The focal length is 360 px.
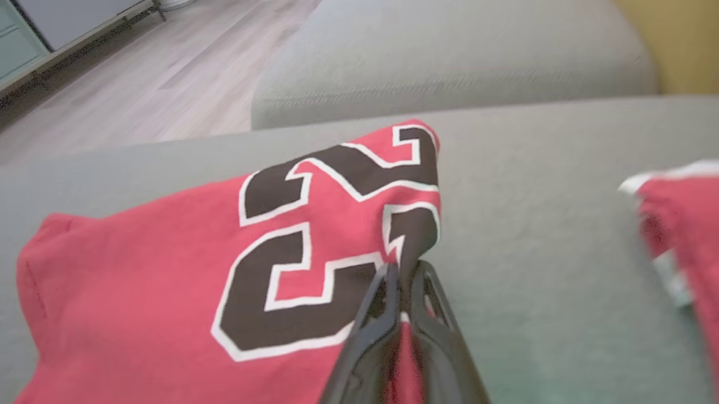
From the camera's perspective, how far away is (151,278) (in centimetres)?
14.3

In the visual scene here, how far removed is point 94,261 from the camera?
164 millimetres

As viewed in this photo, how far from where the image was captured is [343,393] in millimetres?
61

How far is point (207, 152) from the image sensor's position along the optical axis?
1.129 feet

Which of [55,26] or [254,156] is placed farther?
[55,26]

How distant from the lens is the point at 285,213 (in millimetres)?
124

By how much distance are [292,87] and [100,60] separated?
2.365 meters

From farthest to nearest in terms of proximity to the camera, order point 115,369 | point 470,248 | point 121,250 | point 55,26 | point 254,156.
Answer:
point 55,26, point 254,156, point 470,248, point 121,250, point 115,369

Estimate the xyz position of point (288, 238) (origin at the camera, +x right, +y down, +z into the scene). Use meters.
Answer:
(-0.023, 0.012, 0.118)

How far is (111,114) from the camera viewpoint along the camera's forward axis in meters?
1.620

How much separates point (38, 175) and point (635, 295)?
1.702 ft

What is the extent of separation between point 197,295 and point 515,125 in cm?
25.2

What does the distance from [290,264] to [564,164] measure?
196 millimetres

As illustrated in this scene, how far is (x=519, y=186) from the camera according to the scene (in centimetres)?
21.5

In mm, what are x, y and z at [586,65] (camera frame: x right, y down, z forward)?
(259, -157, 401)

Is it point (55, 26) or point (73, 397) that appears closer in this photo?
point (73, 397)

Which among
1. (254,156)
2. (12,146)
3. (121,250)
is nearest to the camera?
(121,250)

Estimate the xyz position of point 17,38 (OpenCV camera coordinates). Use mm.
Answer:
(-1583, -757, 1850)

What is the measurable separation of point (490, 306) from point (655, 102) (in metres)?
0.255

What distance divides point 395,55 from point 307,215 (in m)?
0.418

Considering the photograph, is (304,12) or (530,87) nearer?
(530,87)

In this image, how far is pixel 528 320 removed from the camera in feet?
0.488

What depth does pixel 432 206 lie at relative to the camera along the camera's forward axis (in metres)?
0.109
